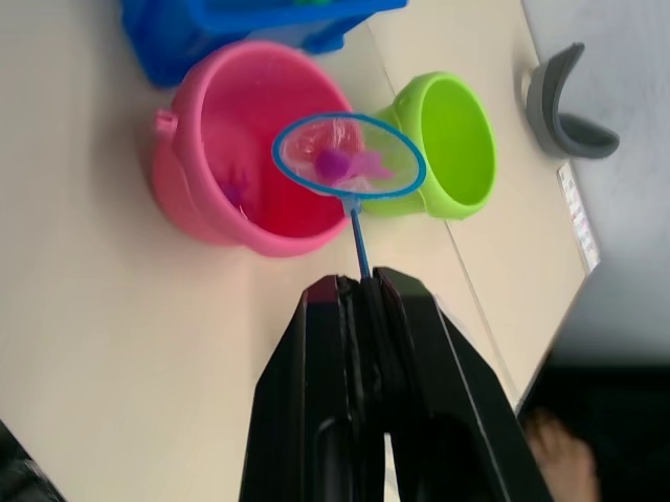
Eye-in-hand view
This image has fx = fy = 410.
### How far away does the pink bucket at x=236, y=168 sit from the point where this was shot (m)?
0.264

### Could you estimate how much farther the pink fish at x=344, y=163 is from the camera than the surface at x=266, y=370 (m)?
0.134

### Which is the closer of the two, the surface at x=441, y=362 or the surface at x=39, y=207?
surface at x=441, y=362

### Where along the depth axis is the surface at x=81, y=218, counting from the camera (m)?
0.209

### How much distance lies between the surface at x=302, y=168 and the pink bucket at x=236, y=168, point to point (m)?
0.095

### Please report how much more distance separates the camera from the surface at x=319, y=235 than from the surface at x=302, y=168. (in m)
0.039

